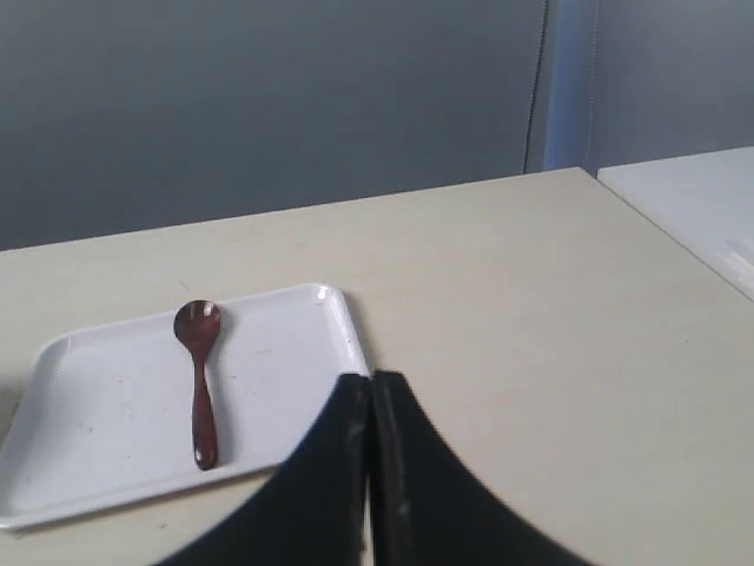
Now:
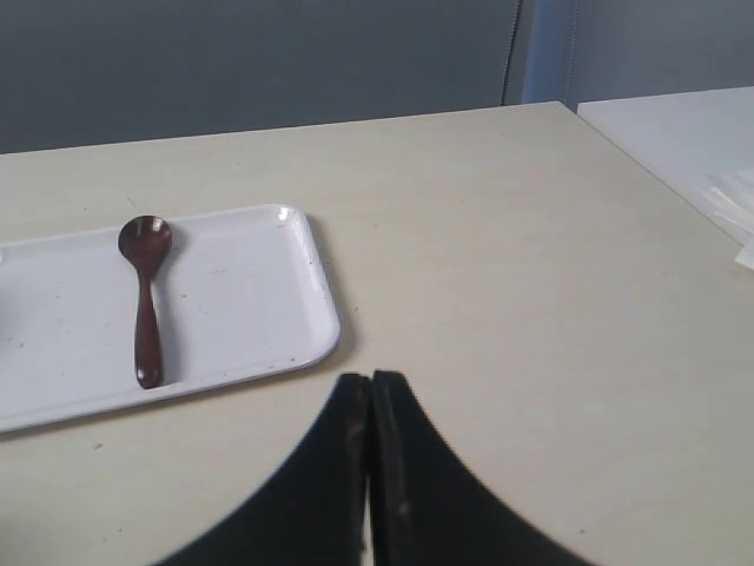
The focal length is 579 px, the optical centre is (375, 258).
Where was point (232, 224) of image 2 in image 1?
[275, 304]
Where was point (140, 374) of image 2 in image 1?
[198, 456]
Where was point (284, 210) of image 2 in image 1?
[323, 289]
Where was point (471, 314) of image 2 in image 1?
[504, 388]
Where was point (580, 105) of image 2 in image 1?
[600, 170]
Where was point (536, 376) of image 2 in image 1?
[569, 450]
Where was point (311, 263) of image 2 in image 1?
[350, 341]
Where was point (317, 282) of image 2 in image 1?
[356, 360]
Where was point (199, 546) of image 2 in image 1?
on the gripper
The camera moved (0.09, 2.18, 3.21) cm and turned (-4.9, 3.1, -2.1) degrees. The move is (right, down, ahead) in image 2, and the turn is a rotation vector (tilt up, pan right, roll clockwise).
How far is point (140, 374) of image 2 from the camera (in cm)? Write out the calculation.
Same point in image 1: (198, 456)
Lens distortion: small
With the camera's turn undone = (198, 456) rotated by (4.9, -3.1, 2.1) degrees = (162, 398)
Disparity in y = 398 − 374 = 24 px
Pixels from centre = 398 − 258 = 140 px
Depth = (focal length × move down − pixels from centre × move ahead) ÷ disparity = (579 × 2.18 − 140 × 3.21) ÷ 24 = (1262.22 − 449.4) ÷ 24 = 812.82 ÷ 24 = 33.9 cm
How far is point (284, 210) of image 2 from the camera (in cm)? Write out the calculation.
Same point in image 1: (323, 289)
Lens distortion: small
With the camera's turn undone = (323, 289) rotated by (4.9, -3.1, 2.1) degrees = (291, 237)
Disparity in y = 237 − 210 = 27 px
Pixels from centre = 237 − 258 = -21 px
Depth = (focal length × move down − pixels from centre × move ahead) ÷ disparity = (579 × 2.18 − (-21) × 3.21) ÷ 27 = (1262.22 − (-67.41)) ÷ 27 = 1329.63 ÷ 27 = 49.2 cm
